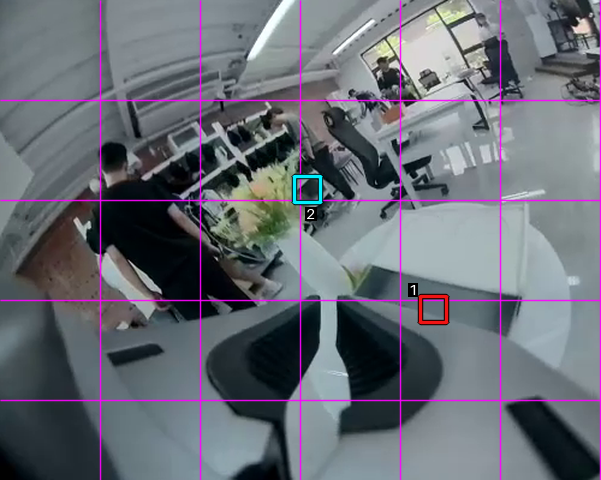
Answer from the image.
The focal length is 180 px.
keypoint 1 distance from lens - 0.22 m
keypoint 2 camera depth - 3.37 m
